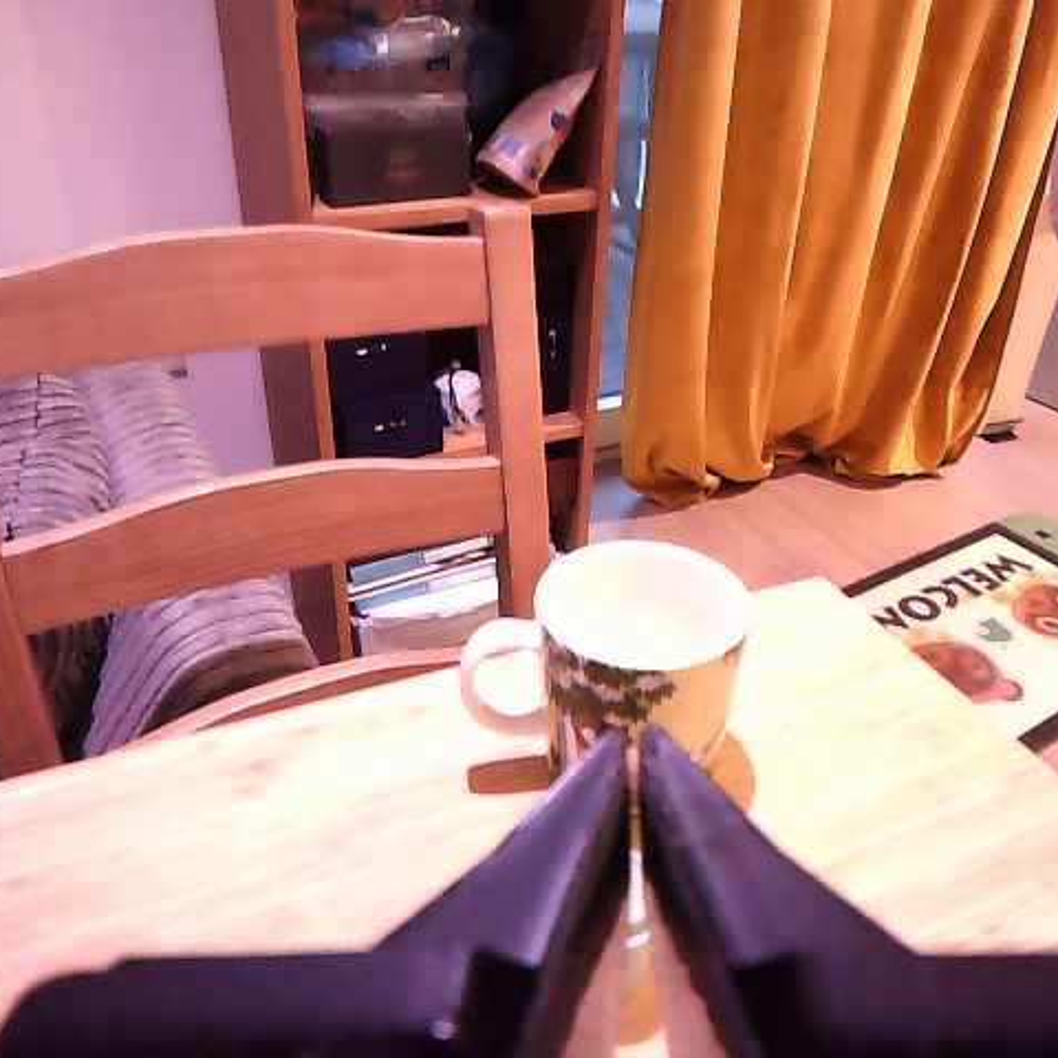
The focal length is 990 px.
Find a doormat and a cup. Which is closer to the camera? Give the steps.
Doormat: pixel (1037, 618), depth ≈ 178.4 cm
Cup: pixel (640, 627), depth ≈ 42.2 cm
Compare the depths: 42.2 < 178.4
Closer to the camera: cup
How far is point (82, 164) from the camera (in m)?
1.217
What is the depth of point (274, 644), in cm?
66.5
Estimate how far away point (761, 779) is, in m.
0.409
